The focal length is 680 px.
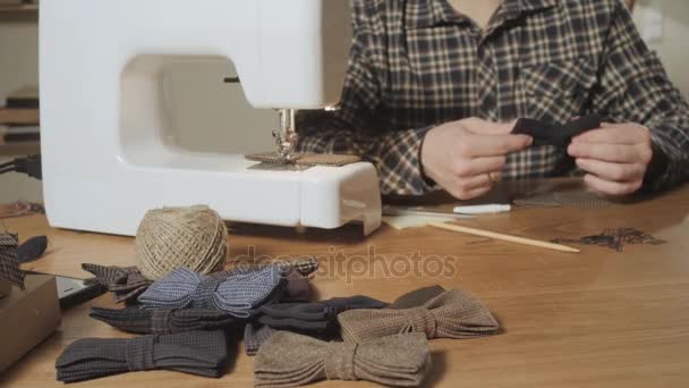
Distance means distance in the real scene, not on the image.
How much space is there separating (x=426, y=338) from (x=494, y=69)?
3.66 ft

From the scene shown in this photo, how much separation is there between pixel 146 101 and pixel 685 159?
1032 millimetres

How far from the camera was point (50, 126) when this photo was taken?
3.43 ft

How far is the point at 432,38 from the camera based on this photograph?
1603mm

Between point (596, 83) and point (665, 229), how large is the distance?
2.28ft

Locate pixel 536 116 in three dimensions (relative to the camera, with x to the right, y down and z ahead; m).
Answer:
(0.45, -0.18, 1.60)

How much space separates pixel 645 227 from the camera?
1.02m

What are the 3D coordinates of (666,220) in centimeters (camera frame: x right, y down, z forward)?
(50, 4, 106)

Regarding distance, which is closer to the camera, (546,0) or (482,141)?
(482,141)

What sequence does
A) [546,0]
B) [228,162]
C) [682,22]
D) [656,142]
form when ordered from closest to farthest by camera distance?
[228,162]
[656,142]
[546,0]
[682,22]

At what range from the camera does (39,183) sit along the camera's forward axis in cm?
238

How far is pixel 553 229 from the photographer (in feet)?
3.30

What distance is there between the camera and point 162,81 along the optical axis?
1083 mm

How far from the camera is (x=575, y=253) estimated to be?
88cm

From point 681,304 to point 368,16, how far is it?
3.58 ft

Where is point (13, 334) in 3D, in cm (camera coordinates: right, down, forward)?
(-28, 12, 58)

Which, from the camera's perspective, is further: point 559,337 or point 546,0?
point 546,0

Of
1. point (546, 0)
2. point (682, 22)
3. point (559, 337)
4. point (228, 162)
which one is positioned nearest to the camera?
point (559, 337)

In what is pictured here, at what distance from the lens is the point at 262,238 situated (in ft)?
3.26

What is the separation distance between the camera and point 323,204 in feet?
2.99

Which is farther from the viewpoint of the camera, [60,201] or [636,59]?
[636,59]

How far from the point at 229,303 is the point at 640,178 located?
0.86 meters

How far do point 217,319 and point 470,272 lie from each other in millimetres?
337
